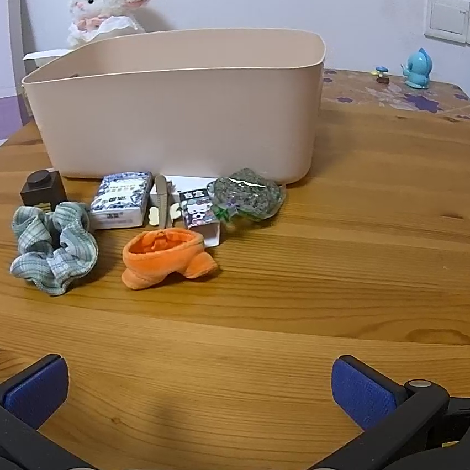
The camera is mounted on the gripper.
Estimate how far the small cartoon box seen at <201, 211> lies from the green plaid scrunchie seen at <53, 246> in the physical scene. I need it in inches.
4.8

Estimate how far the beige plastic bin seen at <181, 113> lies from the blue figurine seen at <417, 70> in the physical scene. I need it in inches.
19.7

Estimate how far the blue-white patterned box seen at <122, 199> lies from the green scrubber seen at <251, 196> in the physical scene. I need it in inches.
4.3

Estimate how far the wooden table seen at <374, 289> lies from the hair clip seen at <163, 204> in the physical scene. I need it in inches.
7.3

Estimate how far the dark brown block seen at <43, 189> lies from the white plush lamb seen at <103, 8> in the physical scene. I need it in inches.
17.5

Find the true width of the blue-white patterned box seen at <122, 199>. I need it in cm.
5.2

